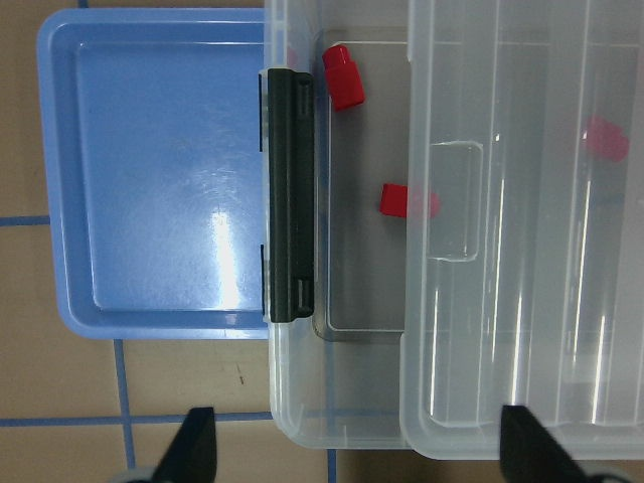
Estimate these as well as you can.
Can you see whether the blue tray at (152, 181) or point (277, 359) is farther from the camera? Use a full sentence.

Of the blue tray at (152, 181) and point (277, 359), the more remote from the camera is the blue tray at (152, 181).

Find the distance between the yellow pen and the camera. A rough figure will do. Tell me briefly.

I don't see any yellow pen in this image.

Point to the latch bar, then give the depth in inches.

(289, 191), 13 in

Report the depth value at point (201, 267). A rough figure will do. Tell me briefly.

The image puts point (201, 267) at a depth of 20 in.

